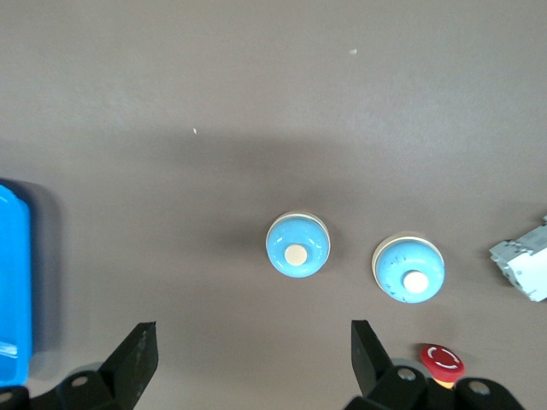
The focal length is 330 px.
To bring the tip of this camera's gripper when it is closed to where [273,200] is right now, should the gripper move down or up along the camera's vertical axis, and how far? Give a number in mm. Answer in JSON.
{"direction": "up", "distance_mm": 66}

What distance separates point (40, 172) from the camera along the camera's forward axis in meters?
0.374

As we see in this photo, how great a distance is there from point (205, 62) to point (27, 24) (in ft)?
0.651

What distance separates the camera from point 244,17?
0.304m

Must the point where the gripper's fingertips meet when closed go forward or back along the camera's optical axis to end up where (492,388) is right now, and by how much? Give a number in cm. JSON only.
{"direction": "back", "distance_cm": 7.1}

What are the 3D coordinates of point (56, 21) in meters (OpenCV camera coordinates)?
(-0.224, -0.189, 0.336)

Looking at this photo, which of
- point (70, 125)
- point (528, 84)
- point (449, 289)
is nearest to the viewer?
point (528, 84)

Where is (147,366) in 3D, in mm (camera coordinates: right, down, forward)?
(-53, 67, 137)

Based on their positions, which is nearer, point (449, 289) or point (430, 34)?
point (430, 34)

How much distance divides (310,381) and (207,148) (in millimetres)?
277

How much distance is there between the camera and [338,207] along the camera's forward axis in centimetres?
32.4

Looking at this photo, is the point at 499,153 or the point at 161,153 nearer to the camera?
the point at 499,153

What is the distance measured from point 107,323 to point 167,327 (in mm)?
80

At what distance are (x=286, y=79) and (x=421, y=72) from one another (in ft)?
0.391

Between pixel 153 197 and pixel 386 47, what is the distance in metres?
0.272

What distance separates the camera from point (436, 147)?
0.974 feet

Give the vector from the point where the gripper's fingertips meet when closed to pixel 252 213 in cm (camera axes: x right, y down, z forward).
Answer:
(-1.3, -5.3, 17.6)

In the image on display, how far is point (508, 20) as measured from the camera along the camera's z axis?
0.879ft

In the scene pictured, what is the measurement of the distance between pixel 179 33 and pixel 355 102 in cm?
18.2

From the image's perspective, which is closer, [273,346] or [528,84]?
[528,84]

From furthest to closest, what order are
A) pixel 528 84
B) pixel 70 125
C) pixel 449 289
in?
pixel 70 125 > pixel 449 289 > pixel 528 84

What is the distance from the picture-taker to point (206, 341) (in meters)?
0.378

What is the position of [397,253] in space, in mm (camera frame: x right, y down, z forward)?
(109, 42, 296)

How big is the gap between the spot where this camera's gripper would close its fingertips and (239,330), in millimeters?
221

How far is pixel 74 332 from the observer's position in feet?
1.345

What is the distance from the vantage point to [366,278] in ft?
1.090

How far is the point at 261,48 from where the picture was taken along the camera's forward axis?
12.07 inches
